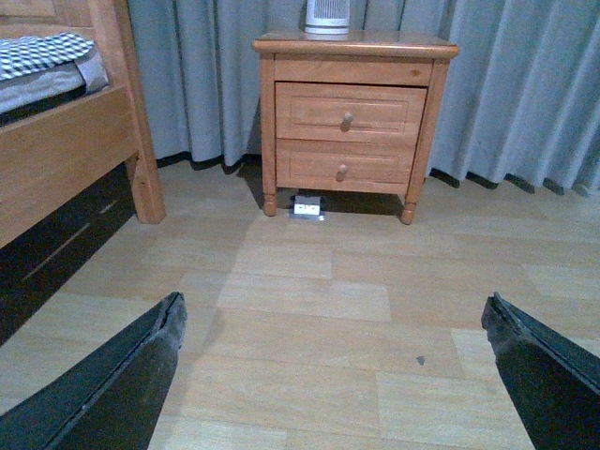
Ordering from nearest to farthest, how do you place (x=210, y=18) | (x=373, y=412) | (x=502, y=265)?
(x=373, y=412) → (x=502, y=265) → (x=210, y=18)

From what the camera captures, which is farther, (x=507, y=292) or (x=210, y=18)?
(x=210, y=18)

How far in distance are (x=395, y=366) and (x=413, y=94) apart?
619 millimetres

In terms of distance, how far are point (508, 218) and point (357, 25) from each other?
29.31 inches

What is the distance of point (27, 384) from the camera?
64.8 centimetres

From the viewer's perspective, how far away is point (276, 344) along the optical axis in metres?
0.738

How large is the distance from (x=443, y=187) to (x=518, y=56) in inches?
18.01

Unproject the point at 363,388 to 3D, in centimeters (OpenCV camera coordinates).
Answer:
(11.2, 27.9, 65.7)

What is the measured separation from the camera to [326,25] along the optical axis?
955 millimetres

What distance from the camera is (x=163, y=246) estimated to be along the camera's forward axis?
3.373 ft

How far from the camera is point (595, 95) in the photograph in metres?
1.121

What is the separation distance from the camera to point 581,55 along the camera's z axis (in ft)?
3.493

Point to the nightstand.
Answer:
[353, 45]

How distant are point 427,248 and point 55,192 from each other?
0.876 m

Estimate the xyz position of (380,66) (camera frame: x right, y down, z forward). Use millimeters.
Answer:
(187, -380, 863)

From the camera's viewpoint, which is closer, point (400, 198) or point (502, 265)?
point (502, 265)

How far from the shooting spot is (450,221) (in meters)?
1.145

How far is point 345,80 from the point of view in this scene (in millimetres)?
883
